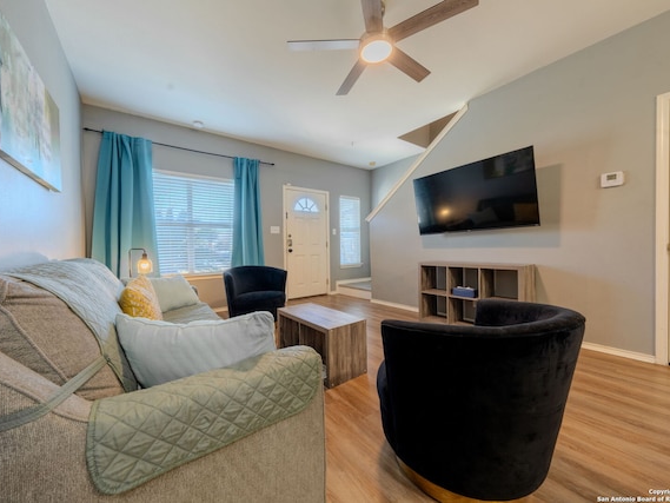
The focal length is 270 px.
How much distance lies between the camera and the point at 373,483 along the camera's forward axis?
1.15 m

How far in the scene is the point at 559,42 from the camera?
2.41 meters

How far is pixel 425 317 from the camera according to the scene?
347cm

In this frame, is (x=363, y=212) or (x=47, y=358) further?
(x=363, y=212)

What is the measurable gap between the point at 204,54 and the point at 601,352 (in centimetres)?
430

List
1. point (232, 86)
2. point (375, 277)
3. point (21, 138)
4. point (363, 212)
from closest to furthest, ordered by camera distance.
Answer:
1. point (21, 138)
2. point (232, 86)
3. point (375, 277)
4. point (363, 212)

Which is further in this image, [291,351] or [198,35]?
[198,35]

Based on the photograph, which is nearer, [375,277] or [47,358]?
[47,358]

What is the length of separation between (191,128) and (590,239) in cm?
475

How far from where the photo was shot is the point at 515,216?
279 cm

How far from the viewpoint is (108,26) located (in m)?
1.95

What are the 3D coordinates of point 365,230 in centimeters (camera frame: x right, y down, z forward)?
(65, -48, 614)

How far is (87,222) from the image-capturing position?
9.94 feet

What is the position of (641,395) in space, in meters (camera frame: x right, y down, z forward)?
(1.90, 0.90, 1.80)

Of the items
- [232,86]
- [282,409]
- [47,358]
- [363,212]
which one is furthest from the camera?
[363,212]

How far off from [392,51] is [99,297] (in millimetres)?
2297

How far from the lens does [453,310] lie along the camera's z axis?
3.21 meters

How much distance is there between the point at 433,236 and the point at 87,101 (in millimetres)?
4520

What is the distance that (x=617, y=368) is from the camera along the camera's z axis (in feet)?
7.12

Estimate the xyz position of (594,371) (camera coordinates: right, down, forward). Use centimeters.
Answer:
(192, 90, 213)

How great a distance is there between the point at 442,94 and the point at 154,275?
13.5 ft

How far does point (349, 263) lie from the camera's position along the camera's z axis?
5.81 meters

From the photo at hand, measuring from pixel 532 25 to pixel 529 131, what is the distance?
3.19 ft
